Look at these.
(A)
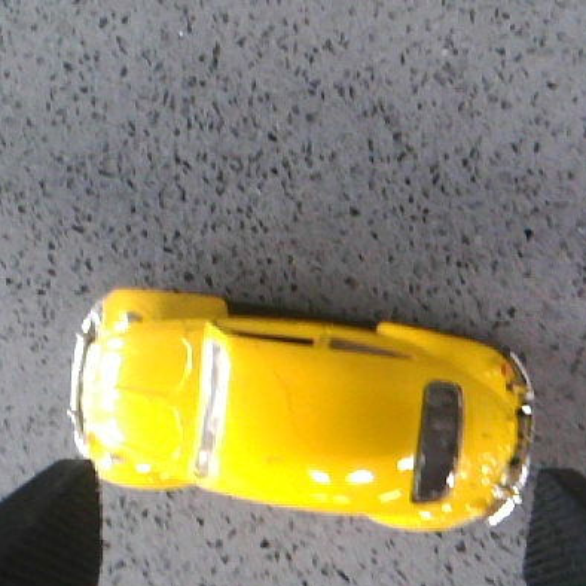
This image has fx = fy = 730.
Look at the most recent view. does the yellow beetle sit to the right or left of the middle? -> right
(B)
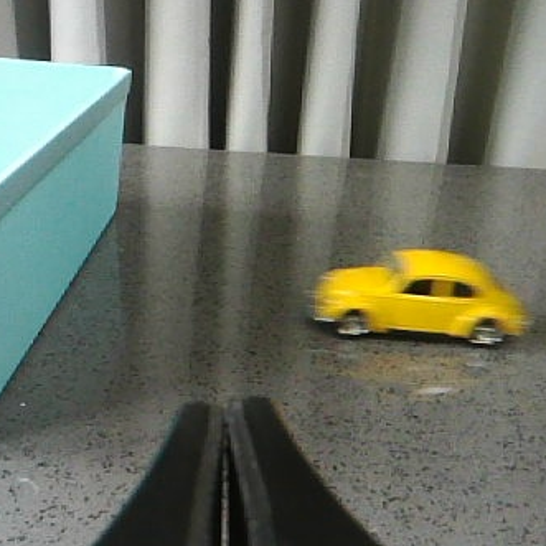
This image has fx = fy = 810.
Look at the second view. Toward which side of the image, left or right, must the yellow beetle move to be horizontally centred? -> left
